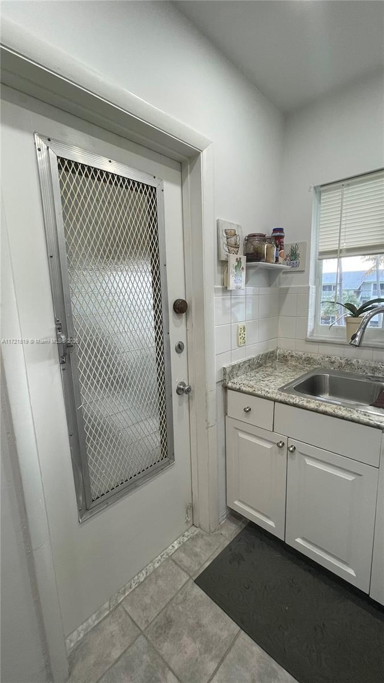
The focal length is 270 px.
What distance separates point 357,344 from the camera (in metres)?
1.33

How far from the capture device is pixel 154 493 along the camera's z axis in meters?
1.32

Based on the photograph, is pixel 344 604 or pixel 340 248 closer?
pixel 344 604

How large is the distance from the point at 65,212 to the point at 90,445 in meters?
0.87

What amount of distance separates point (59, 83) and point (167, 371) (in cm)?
107

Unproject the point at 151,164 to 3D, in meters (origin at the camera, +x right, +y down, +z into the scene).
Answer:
(-0.17, -0.76, 1.14)

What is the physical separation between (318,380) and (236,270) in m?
0.83

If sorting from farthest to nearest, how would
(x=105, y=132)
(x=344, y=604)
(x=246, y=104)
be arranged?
(x=246, y=104), (x=344, y=604), (x=105, y=132)

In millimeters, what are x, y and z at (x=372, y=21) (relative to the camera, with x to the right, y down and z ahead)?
(749, -1326, 1103)

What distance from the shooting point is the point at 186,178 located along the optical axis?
1.24 metres

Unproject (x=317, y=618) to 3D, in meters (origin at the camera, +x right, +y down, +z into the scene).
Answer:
(0.53, 1.17, 1.13)

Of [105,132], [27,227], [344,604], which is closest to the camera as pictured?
[27,227]

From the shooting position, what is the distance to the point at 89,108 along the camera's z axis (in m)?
0.88

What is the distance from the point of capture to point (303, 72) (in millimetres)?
1351

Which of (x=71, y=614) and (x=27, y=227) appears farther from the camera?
(x=71, y=614)

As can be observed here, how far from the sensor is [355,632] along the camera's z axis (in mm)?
1073

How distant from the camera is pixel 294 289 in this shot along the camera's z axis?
1.79 metres

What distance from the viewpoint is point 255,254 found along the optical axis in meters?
1.45

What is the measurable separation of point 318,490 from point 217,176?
1550 millimetres

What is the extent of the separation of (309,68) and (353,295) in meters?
1.20

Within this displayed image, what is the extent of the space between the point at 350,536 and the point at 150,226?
62.4 inches

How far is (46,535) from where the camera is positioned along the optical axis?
2.80ft
